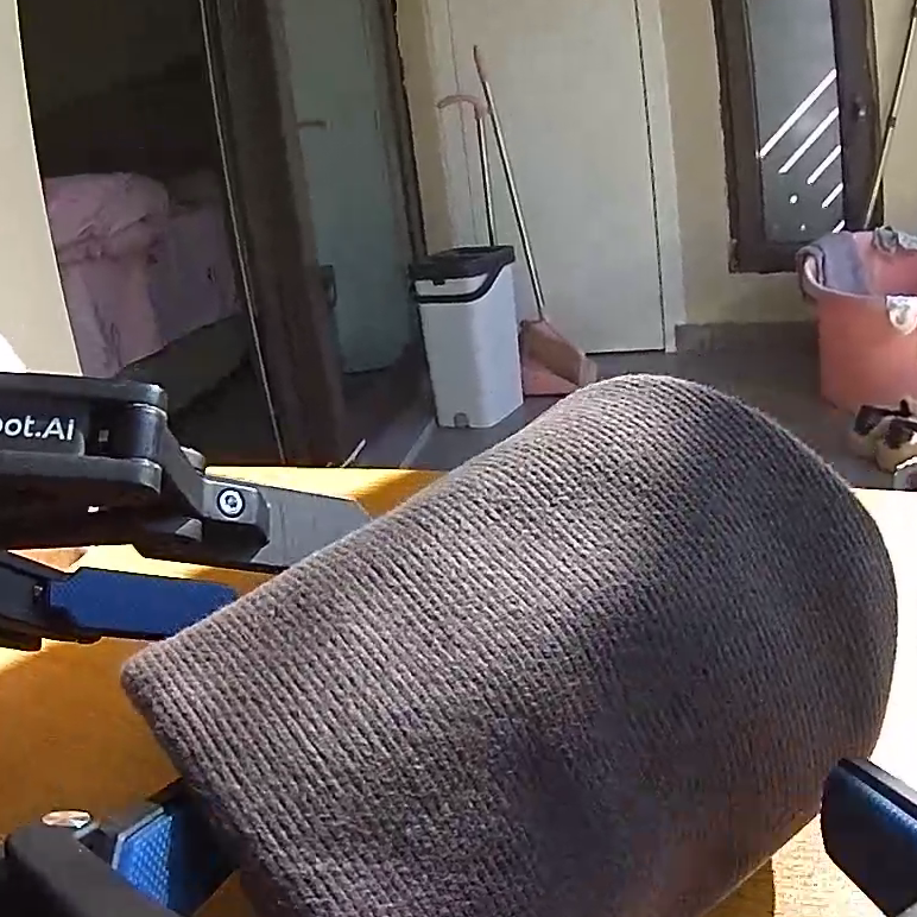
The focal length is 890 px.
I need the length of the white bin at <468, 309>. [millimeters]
I make the white bin at <468, 309> about 418 mm.

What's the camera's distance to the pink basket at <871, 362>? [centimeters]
Its depth is about 183.8 cm.

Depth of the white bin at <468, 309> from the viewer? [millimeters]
It's 1904 mm away.

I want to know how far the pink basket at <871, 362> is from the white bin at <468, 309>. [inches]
35.3 in or so.

